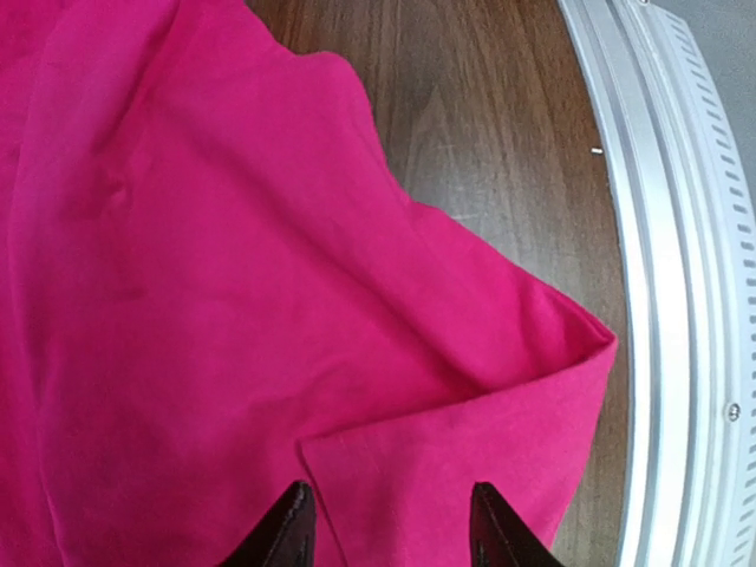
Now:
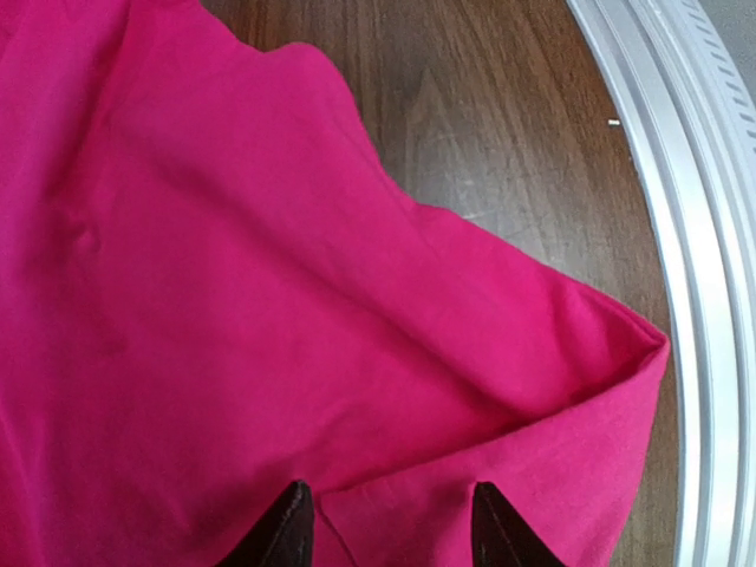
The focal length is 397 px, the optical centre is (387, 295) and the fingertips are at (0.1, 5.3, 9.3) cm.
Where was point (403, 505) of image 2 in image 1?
[374, 455]
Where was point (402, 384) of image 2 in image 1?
[383, 349]
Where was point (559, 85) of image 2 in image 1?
[551, 112]
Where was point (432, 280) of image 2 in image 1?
[419, 266]
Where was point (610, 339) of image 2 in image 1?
[567, 334]
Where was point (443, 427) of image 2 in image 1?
[416, 392]
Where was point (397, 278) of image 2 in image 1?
[390, 259]
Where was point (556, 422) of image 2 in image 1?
[512, 394]
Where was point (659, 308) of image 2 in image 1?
[618, 317]
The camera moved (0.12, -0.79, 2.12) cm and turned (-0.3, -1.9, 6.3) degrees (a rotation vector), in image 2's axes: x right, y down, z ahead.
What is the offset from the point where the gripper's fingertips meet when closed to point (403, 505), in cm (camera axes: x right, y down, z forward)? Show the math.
In image 1: (374, 455)
Lens distortion: too large to triangulate
Estimated depth ≈ 10.7 cm
Right of the camera ≈ 0.5 cm
Down from the camera ≈ 6.2 cm
Offset = (right, down, depth) − fingertips = (0.5, 6.2, 10.7) − (0.1, 5.3, 9.3) = (0.4, 0.9, 1.4) cm
Between the fingers? maybe
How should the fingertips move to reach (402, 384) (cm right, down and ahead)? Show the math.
In image 1: (383, 349)
Lens distortion: small
Corrected for the turn = (383, 349) rotated by (0.3, 1.9, -6.3) degrees = (402, 346)
Parallax in y = 346 − 384 = -38 px
Pixels from centre = 346 − 295 = 51 px
Depth = (focal length × move down − pixels from centre × move ahead) / parallax = (397 × (-0.79) − 51 × 2.12) / (-38) = (-313.63 − 108.12) / (-38) = -421.75 / (-38) = 11.1 cm
Right of the camera = (x − centre x) × depth / focal length = (402 − 387) × 11.1 / 397 = 0.4 cm
Down from the camera = (y − centre y) × depth / focal length = (384 − 295) × 11.1 / 397 = 2.5 cm
Offset = (right, down, depth) − fingertips = (0.4, 2.5, 11.1) − (0.1, 5.3, 9.3) = (0.3, -2.8, 1.8) cm
Between the fingers? no
